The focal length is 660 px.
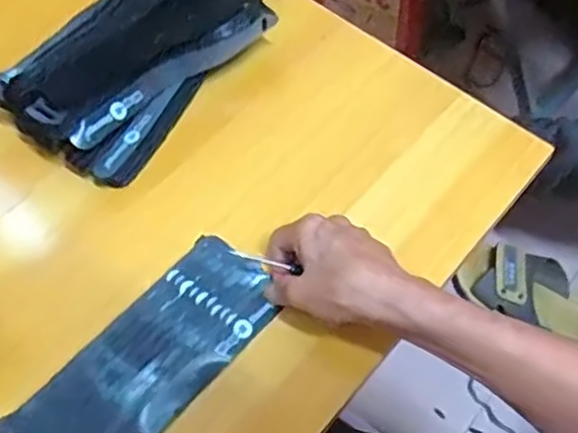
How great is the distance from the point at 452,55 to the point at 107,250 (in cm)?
88.0

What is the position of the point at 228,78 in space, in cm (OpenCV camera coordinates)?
(-5.4, -12.8, 62.2)

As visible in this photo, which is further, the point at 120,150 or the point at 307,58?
the point at 307,58

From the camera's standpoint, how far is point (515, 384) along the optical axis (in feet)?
1.21

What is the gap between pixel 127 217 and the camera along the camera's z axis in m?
0.58

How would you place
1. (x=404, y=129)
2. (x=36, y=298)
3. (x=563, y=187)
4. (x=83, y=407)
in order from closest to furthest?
(x=83, y=407) < (x=36, y=298) < (x=404, y=129) < (x=563, y=187)

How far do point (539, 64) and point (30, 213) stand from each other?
0.97 meters

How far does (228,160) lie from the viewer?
24.11 inches

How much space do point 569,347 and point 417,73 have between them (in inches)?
12.23

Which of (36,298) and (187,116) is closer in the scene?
(36,298)

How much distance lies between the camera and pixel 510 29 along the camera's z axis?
3.819 feet

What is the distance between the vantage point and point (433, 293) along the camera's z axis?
0.39 m

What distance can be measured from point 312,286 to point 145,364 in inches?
5.69

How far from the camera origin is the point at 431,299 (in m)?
0.39

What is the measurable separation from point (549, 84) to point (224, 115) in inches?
33.13

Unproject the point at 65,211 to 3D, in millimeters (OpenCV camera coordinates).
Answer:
(-184, -4, 578)

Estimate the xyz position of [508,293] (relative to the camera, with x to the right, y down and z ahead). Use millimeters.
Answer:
(326, 114, 944)

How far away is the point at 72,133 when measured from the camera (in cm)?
52.8

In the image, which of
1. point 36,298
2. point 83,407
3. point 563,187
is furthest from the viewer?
point 563,187

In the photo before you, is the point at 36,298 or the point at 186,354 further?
the point at 36,298

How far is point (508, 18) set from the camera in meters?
1.14

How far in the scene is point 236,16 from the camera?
56.9 cm

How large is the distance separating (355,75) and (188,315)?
27.4cm
